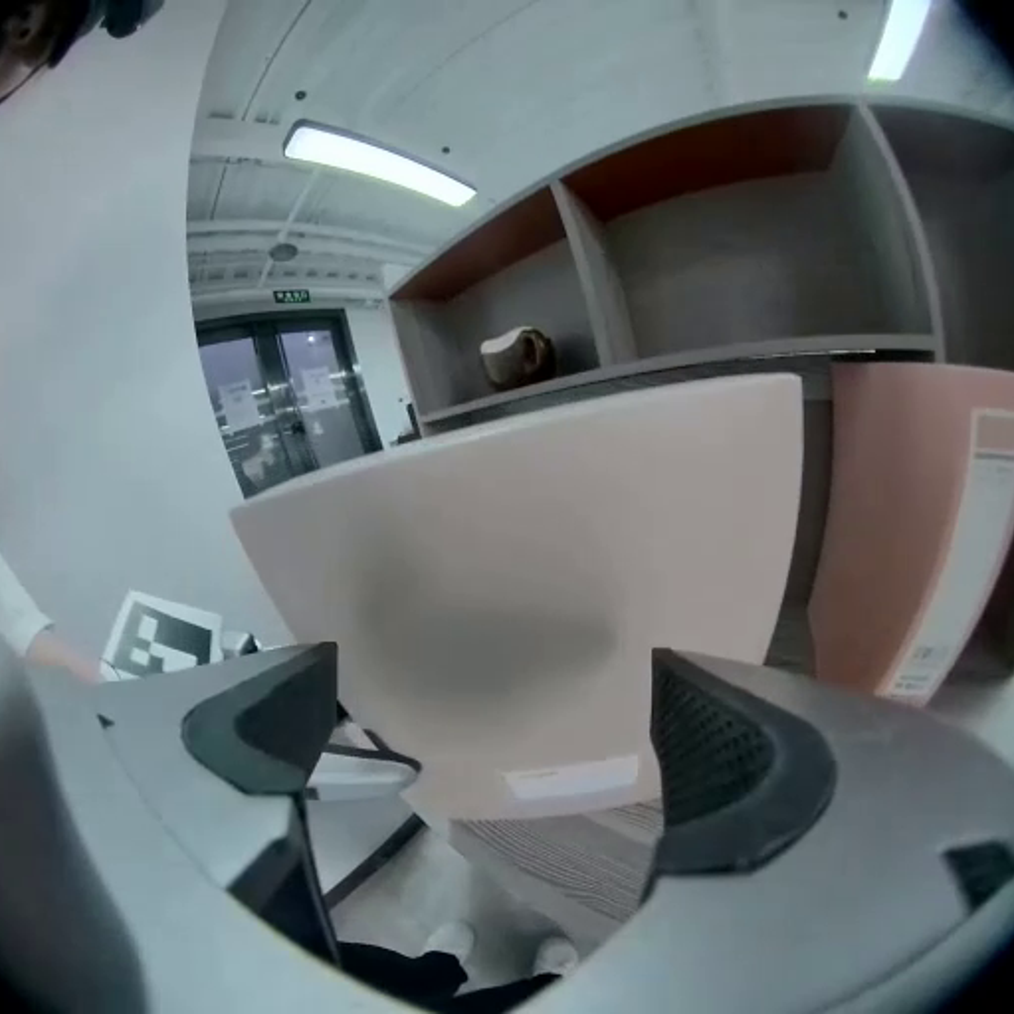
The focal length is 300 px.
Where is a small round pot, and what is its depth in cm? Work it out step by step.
Pixel: (519, 357)
Endpoints: (510, 331), (526, 385)
Apparent size = √((526 − 510)² + (385 − 331)²) = 56 px
True size ≈ 6.9 cm
Distance from the camera = focal length × true size / apparent size = 300 × 6.9 / 56 = 37.0 cm
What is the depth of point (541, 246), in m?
0.353
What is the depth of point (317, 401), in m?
2.994
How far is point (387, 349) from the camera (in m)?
3.582
